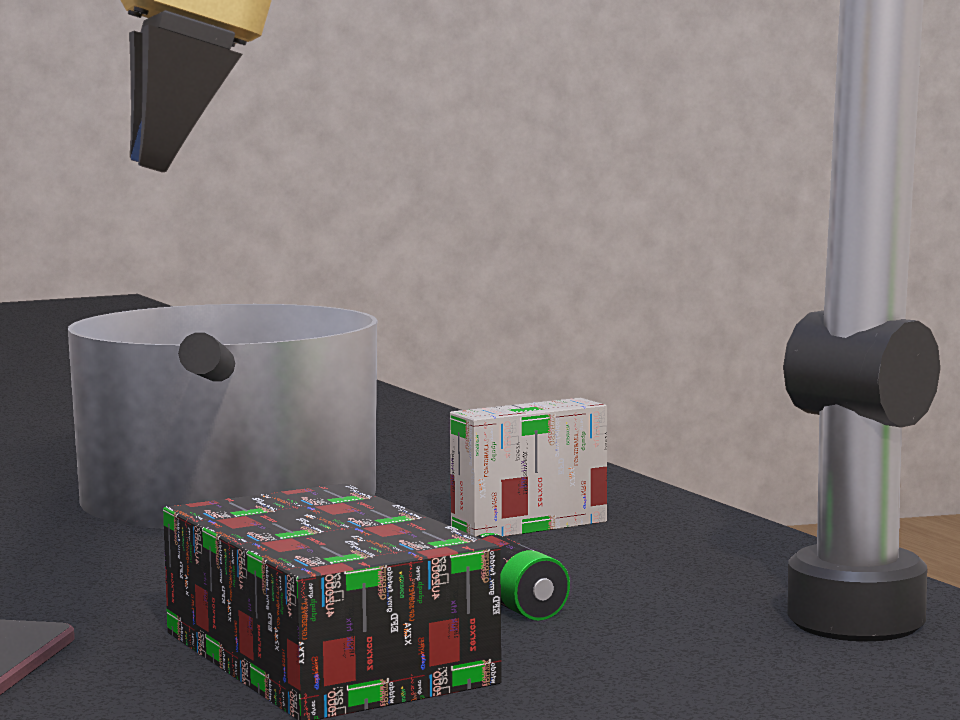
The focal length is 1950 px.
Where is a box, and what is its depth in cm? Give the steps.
Pixel: (528, 467)
Edges: (450, 469), (606, 466)
Apparent size = sqrt((606 - 450)**2 + (469 - 466)**2) = 156 px
Actual size ~ 9.8 cm
Depth = focal length * actual size / apparent size = 1950 * 9.8 / 156 = 122.5 cm
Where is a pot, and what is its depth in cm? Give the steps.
Pixel: (225, 419)
Edges: (74, 424), (376, 403)
Apparent size = sqrt((376 - 74)**2 + (424 - 403)**2) = 303 px
Actual size ~ 19.2 cm
Depth = focal length * actual size / apparent size = 1950 * 19.2 / 303 = 123.6 cm
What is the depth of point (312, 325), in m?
1.356
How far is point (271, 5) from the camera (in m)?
4.261
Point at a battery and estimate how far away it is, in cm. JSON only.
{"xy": [530, 579], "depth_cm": 99.1}
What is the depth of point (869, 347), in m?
0.936
